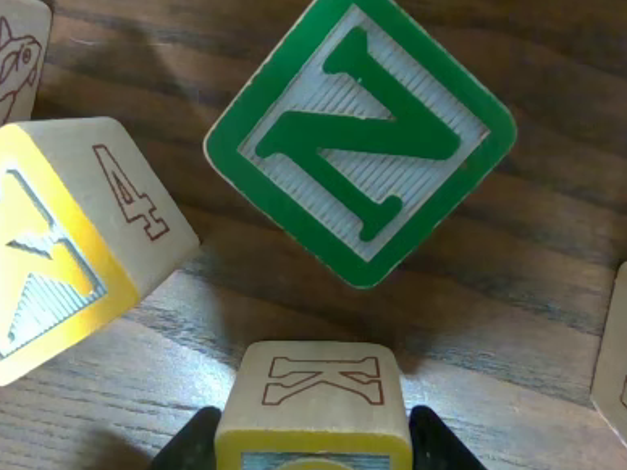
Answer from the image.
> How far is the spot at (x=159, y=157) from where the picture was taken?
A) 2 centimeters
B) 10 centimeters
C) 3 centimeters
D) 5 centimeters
B
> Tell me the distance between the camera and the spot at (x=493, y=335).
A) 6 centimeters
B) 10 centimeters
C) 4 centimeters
B
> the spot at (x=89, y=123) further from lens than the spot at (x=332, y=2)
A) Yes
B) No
A
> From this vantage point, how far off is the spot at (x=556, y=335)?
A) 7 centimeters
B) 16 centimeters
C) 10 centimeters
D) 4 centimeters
C
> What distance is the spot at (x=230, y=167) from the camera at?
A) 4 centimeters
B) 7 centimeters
B
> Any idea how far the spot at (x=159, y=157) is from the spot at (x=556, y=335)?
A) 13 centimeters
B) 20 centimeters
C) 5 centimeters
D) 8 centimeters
D
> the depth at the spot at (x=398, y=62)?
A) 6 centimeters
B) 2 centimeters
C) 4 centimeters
A
